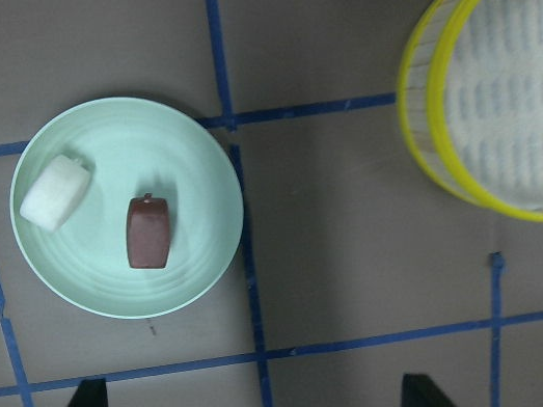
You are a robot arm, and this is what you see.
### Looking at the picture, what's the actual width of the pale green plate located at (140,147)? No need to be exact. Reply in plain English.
My estimate is 20 cm.

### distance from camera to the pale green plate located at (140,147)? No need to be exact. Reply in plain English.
43 cm or so.

